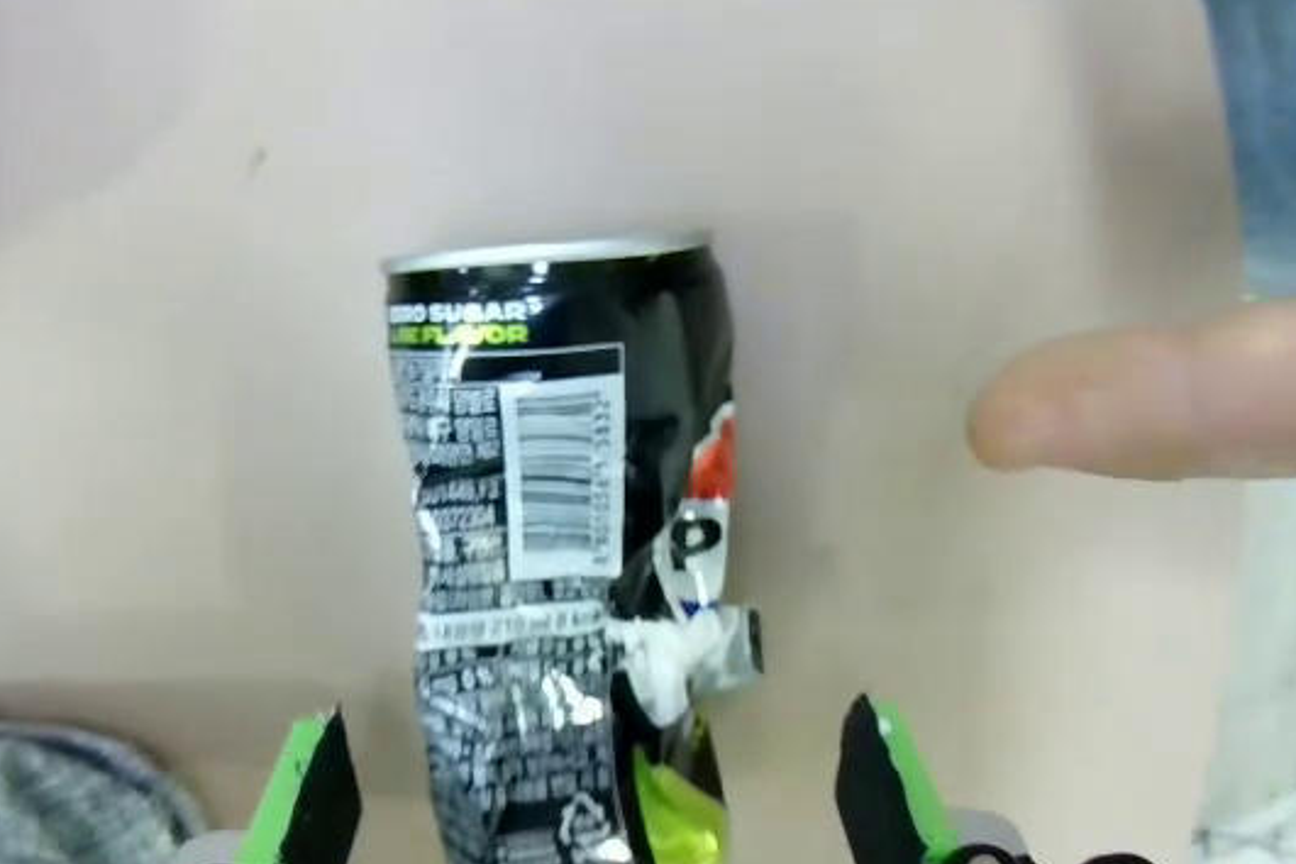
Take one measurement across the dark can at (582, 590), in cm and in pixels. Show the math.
True span ≈ 4.7 cm
Opposite edges: (421, 603), (723, 579)
Apparent span = √((723 − 421)² + (603 − 579)²) = 303 px
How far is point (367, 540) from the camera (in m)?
0.17
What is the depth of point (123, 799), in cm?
16.7
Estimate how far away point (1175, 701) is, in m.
0.17
